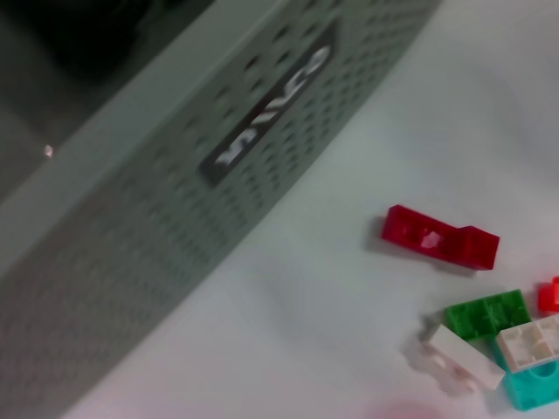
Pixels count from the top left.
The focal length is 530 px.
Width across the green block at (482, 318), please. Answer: Approx. 1.6 cm
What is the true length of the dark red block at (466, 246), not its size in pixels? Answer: Approx. 5.0 cm
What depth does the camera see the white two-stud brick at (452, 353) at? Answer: Approx. 22.2 cm
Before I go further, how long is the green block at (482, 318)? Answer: Approx. 3.3 cm
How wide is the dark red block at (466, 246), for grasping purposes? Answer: Approx. 1.6 cm
